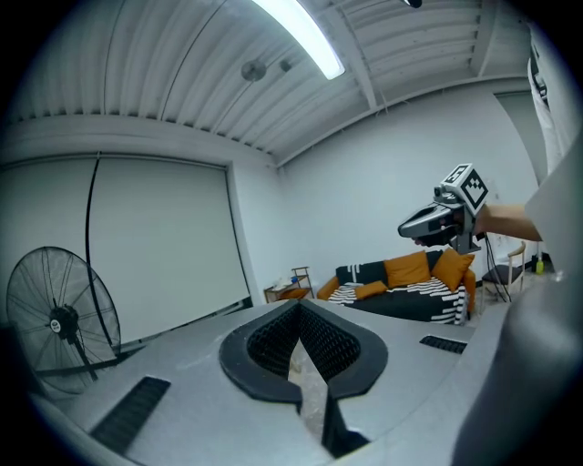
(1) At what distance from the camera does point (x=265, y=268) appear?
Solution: about 187.1 cm
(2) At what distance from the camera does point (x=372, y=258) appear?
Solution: about 183.2 cm
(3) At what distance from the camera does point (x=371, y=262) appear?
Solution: about 184.1 cm
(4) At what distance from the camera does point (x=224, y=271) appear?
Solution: about 161.2 cm
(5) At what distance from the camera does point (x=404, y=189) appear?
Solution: about 151.0 cm
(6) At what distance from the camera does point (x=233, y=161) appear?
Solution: about 181.6 cm
